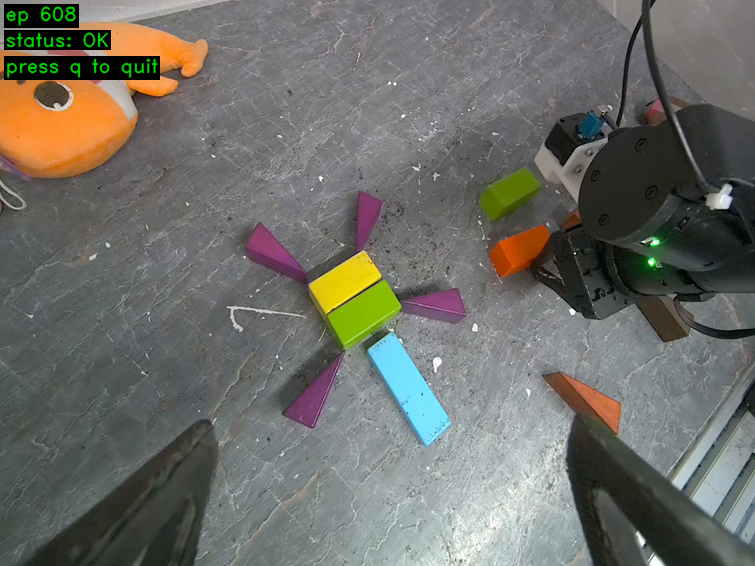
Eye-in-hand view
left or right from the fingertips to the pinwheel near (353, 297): left
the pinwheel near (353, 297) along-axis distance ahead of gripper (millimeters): 195
